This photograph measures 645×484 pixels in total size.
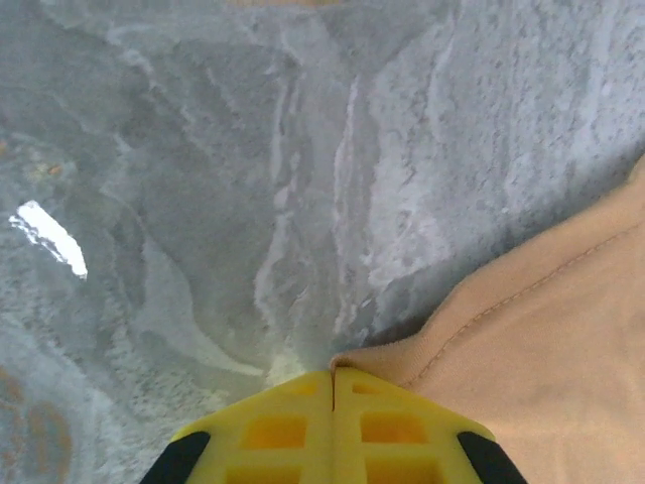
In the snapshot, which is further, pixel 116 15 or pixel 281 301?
pixel 281 301

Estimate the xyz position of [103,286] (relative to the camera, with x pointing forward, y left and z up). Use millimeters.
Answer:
(74, 42, -8)

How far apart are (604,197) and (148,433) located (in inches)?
4.74

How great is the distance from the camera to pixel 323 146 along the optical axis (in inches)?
3.01

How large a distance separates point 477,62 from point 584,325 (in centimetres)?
7.3

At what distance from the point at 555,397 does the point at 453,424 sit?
0.196 feet

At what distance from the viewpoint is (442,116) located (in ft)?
0.265

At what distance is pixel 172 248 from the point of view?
0.075 metres

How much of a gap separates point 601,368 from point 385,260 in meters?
0.074

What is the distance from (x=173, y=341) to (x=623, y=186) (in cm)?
11.1

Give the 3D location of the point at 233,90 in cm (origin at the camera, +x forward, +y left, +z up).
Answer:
(6.9, 1.7, 2.7)

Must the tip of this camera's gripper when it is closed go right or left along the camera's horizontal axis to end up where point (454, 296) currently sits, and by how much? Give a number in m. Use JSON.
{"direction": "right", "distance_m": 0.028}

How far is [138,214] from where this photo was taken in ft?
0.234

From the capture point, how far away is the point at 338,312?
0.289ft

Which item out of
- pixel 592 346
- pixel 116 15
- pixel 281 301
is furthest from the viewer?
pixel 592 346

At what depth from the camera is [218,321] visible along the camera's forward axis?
81 mm

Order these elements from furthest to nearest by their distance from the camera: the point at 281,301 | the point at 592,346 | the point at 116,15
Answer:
the point at 592,346, the point at 281,301, the point at 116,15

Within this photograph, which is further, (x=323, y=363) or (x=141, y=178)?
(x=323, y=363)

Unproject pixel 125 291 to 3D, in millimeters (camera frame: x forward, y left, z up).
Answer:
(75, 38, -9)

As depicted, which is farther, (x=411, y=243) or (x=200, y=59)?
(x=411, y=243)

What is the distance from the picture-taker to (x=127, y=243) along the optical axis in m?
0.072

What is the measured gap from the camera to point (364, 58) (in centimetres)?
7.3

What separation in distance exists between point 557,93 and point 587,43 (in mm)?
11

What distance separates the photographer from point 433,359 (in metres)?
0.094

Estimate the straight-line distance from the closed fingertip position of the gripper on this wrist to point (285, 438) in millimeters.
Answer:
23

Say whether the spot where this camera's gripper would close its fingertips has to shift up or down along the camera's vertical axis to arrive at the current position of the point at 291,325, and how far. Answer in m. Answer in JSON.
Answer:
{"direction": "up", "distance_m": 0.017}

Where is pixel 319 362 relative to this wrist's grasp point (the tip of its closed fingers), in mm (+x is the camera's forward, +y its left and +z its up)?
(-2, 3, 7)
